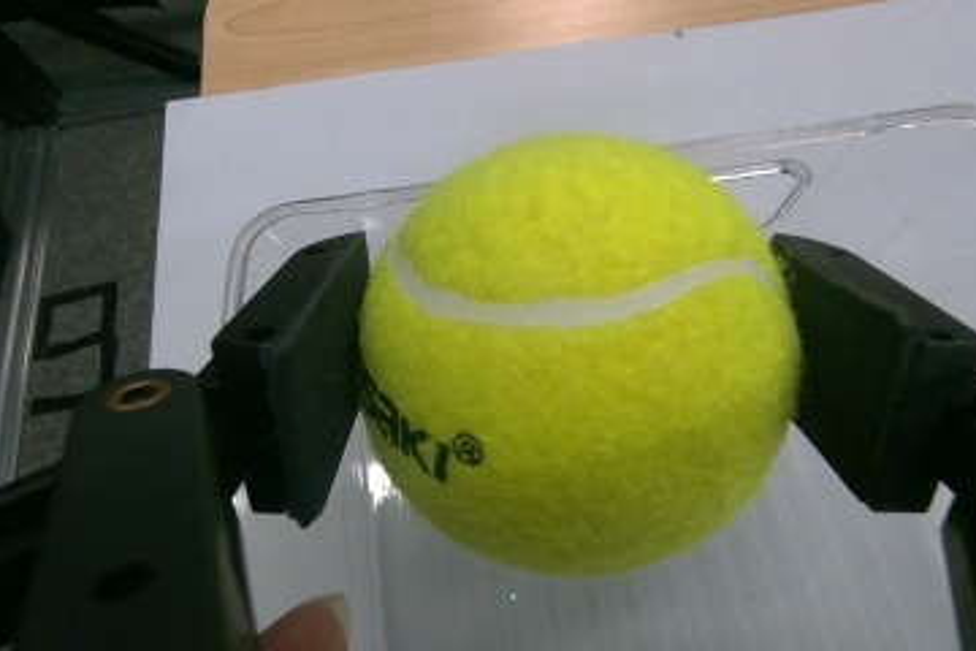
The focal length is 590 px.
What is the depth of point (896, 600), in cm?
15.1
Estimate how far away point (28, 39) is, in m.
1.213
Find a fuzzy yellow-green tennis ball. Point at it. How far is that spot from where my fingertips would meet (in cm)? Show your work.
Where the fingertips would meet: at (554, 300), depth: about 10.8 cm
Fuzzy yellow-green tennis ball: at (578, 353), depth: about 7.5 cm
Ahead = object depth - fingertip depth = 7.5 - 10.8 = -3.3 cm
Right of the fingertips: about 0.2 cm
Down from the fingertips: about 0.8 cm
Straight-line distance = sqrt(ahead^2 + right^2 + down^2) = sqrt((-3.3)^2 + 0.2^2 + 0.8^2) = 3.4 cm
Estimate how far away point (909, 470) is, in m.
0.082
